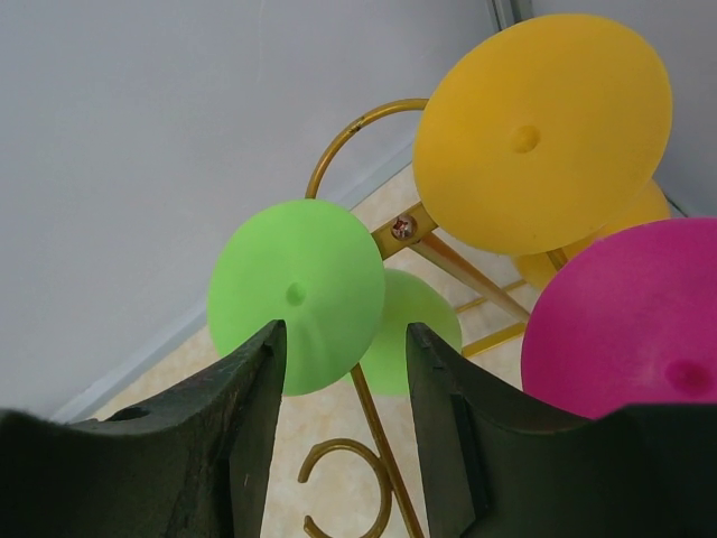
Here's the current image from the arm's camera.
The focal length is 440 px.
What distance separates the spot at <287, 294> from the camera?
Its depth is about 16.7 cm.
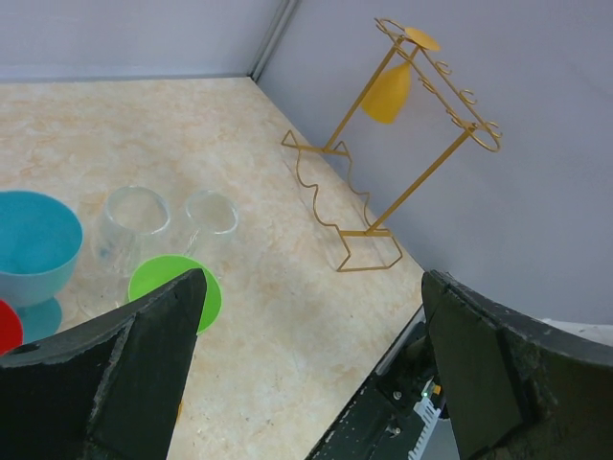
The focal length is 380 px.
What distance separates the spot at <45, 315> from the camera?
Its depth is about 41.2 cm.
